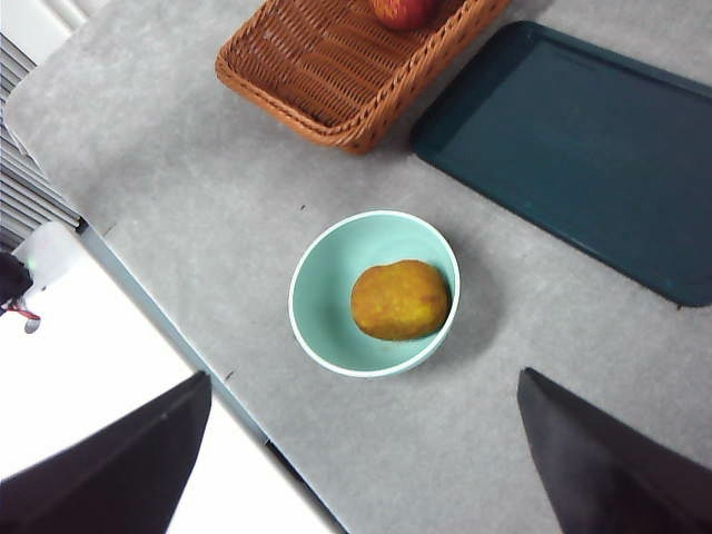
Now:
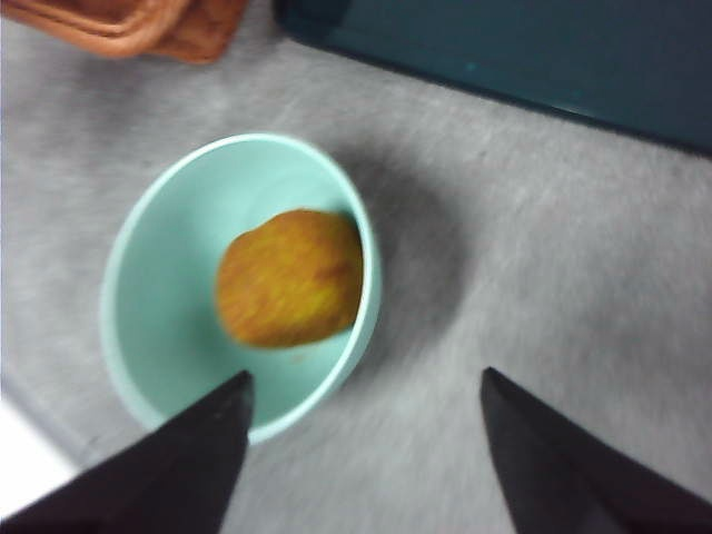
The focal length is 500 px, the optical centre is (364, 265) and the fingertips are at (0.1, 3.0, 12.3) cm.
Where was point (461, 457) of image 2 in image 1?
[477, 426]
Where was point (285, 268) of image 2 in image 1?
[404, 290]
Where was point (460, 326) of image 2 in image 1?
[490, 352]
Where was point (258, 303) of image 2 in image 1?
[383, 305]
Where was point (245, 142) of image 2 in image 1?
[394, 215]
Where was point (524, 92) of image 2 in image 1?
[557, 228]
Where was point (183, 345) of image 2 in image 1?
[321, 321]
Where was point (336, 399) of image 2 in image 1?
[405, 377]
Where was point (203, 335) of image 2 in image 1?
[331, 319]
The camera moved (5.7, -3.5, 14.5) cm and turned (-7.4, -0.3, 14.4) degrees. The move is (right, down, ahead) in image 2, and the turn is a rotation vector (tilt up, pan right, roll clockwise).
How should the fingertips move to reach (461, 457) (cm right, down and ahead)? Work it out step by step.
In image 1: (477, 426)
Lens distortion: small
With the camera's turn undone = (477, 426) rotated by (7.4, 0.3, -14.4) degrees = (504, 326)
Disparity in y = 326 - 457 = -131 px
Pixels from centre = 326 - 265 = 61 px
Depth = (focal length * move down - pixels from centre * move ahead) / disparity = (500 * (-3.5) - 61 * 14.5) / (-131) = (-1750 - 884.5) / (-131) = -2634.5 / (-131) = 20.1 cm
Right of the camera = (x - centre x) * depth / focal length = (461 - 364) * 20.1 / 500 = 3.9 cm
Down from the camera = (y - centre y) * depth / focal length = (457 - 265) * 20.1 / 500 = 7.7 cm
From the fingertips = (right, down, depth) - fingertips = (3.9, 7.7, 20.1) - (0.1, 3.0, 12.3) = (3.8, 4.7, 7.8) cm
Would the fingertips close on that exact spot? no
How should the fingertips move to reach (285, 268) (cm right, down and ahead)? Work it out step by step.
In image 1: (404, 290)
Lens distortion: small
With the camera's turn undone = (404, 290) rotated by (7.4, 0.3, -14.4) degrees = (404, 215)
Disparity in x = 404 - 285 = 119 px
Pixels from centre = 404 - 364 = 40 px
Depth = (focal length * move right - pixels from centre * move ahead) / disparity = (500 * 5.7 - 40 * 14.5) / 119 = (2850 - 580) / 119 = 2270 / 119 = 19.1 cm
Right of the camera = (x - centre x) * depth / focal length = (285 - 364) * 19.1 / 500 = -3.0 cm
Down from the camera = (y - centre y) * depth / focal length = (268 - 265) * 19.1 / 500 = 0.1 cm
From the fingertips = (right, down, depth) - fingertips = (-3.0, 0.1, 19.1) - (0.1, 3.0, 12.3) = (-3.1, -2.9, 6.8) cm
Would the fingertips close on that exact spot? no
